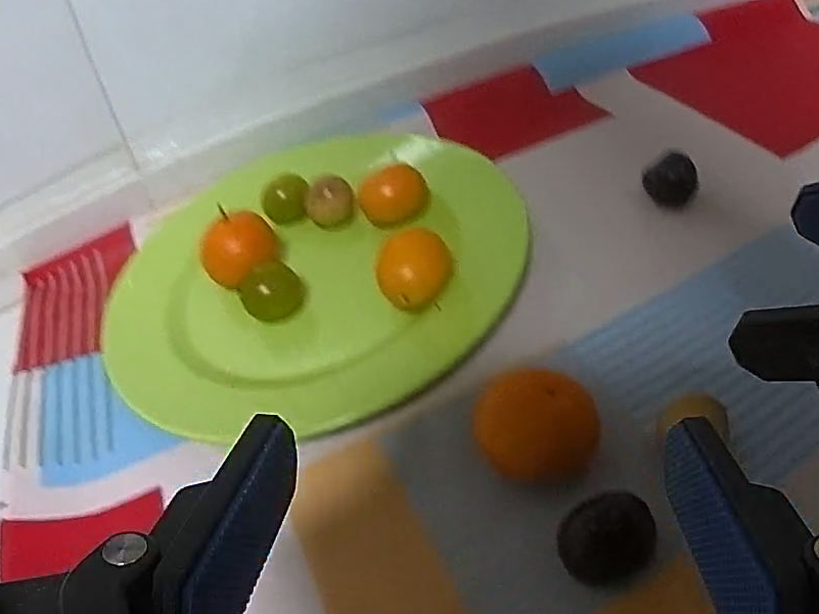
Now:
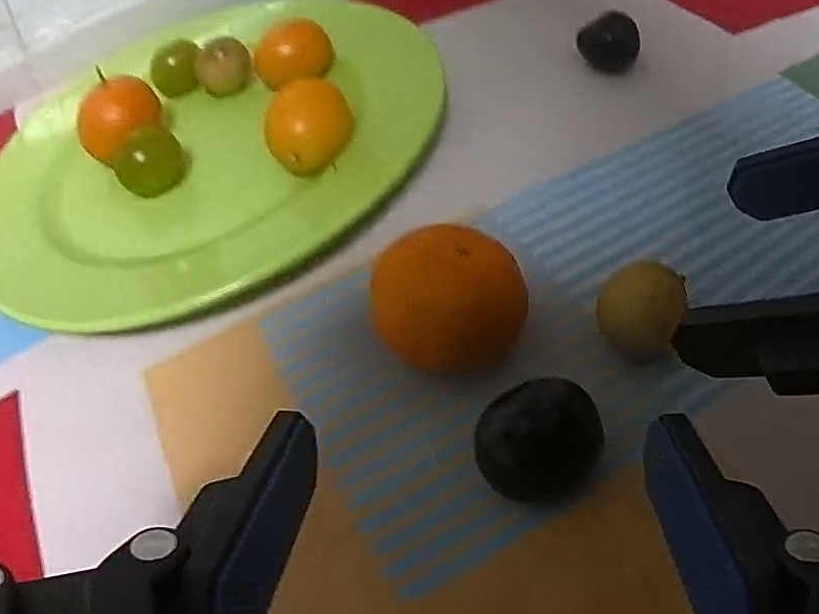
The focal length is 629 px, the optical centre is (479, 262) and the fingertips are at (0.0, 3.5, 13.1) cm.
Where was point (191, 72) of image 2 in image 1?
[301, 206]
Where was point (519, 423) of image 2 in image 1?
[590, 524]
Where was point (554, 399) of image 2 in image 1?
[620, 508]
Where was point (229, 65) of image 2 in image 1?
[336, 203]
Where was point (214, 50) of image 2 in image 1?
[322, 189]
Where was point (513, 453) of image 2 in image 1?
[583, 543]
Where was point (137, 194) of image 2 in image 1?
[259, 319]
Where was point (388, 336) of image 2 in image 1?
[486, 454]
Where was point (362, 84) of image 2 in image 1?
[457, 227]
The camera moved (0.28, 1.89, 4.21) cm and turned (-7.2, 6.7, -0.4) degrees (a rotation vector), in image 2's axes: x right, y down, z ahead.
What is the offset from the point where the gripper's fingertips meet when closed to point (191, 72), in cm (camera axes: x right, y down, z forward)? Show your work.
Same point in image 1: (301, 206)
Lens distortion: too large to triangulate
Estimated depth ≈ 27.6 cm
Right of the camera ≈ -14.2 cm
Down from the camera ≈ -9.4 cm
From the fingertips = (right, down, depth) - fingertips = (-14.2, -9.4, 27.6) - (0.0, 3.5, 13.1) = (-14.2, -12.9, 14.5) cm
Between the fingers? no
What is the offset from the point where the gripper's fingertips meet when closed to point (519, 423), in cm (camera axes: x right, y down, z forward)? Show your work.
Same point in image 1: (590, 524)
Lens distortion: too large to triangulate
Estimated depth ≈ 13.5 cm
Right of the camera = (x - centre x) × depth / focal length = (519 - 479) × 13.5 / 629 = 0.9 cm
Down from the camera = (y - centre y) × depth / focal length = (423 - 262) × 13.5 / 629 = 3.5 cm
From the fingertips = (right, down, depth) - fingertips = (0.9, 3.5, 13.5) - (0.0, 3.5, 13.1) = (0.9, 0.0, 0.4) cm
Between the fingers? yes
